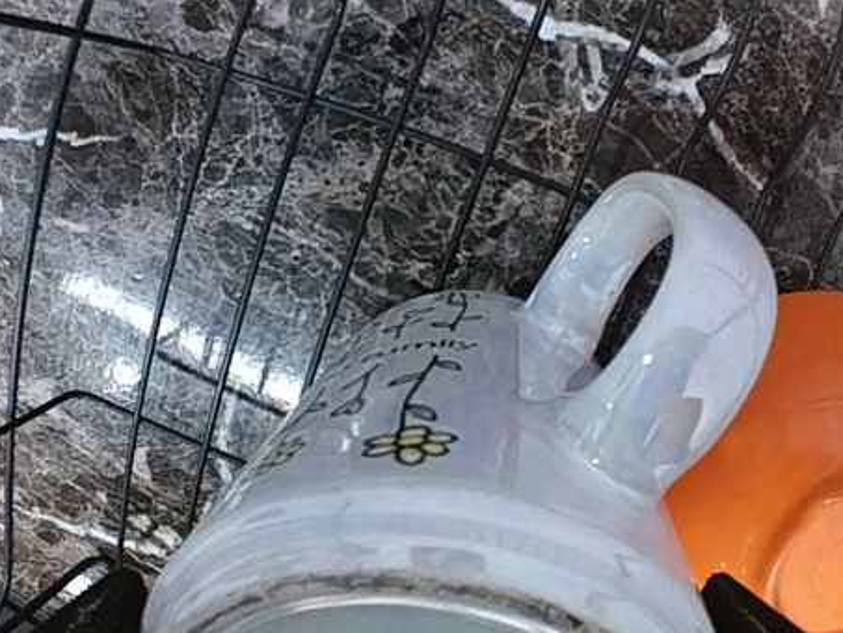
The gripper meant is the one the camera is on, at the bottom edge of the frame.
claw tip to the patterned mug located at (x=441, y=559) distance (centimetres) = 4
